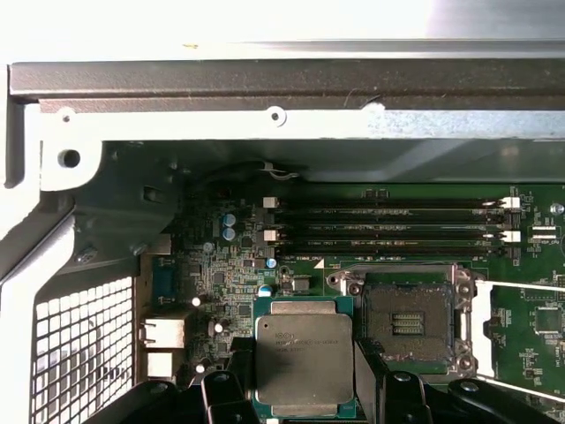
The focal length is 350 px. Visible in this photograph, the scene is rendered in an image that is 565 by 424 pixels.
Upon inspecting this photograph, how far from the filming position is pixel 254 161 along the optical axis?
7.03 inches

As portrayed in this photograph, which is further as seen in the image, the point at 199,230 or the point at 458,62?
the point at 199,230

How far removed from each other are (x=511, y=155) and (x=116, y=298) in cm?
19.7

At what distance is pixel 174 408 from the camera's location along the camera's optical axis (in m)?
0.10

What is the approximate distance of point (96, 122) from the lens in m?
0.08

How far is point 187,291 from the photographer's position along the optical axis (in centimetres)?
22.9

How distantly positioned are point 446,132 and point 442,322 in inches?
7.02

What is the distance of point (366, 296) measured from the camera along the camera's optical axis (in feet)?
0.73

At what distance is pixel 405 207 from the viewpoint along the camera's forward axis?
227 mm

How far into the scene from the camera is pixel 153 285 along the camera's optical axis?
217 millimetres

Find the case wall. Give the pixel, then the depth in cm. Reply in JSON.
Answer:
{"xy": [282, 84], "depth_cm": 8.0}

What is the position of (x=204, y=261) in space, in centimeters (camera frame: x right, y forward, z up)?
(-5.1, 23.0, -3.0)

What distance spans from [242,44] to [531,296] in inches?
10.33

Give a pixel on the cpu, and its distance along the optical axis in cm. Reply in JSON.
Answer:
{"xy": [305, 358], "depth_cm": 15.1}

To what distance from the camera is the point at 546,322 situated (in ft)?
0.73

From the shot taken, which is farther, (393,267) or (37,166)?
(393,267)

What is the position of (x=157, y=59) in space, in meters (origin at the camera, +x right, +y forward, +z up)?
(-0.029, 0.081, 0.037)

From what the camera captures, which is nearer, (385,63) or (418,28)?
(385,63)

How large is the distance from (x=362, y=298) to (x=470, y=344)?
0.07m
